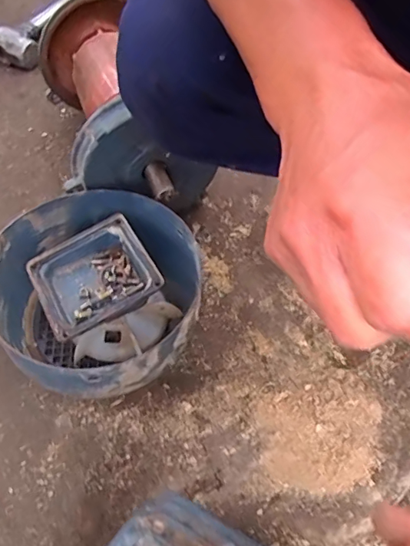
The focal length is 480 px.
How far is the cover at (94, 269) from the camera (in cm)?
52.5
